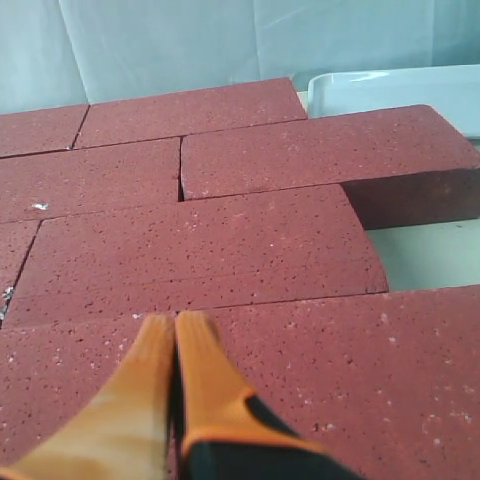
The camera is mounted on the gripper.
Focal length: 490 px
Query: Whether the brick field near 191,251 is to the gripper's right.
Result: yes
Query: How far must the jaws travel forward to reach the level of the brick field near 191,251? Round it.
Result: ~0.21 m
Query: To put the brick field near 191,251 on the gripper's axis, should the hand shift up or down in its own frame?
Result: down
